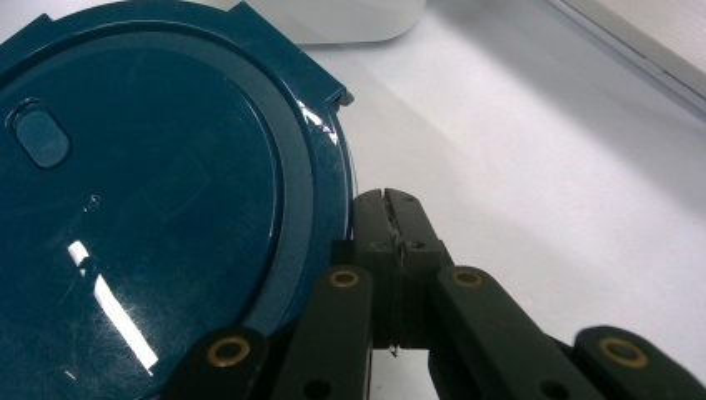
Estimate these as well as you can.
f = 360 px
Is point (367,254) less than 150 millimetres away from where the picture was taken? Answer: yes
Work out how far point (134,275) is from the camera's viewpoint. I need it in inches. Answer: ~3.3 inches
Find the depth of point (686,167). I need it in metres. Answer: ~0.160 metres
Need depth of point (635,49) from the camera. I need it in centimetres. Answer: ~16.8 centimetres
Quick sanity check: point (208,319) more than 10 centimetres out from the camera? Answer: no
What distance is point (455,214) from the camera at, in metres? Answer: ~0.164 metres
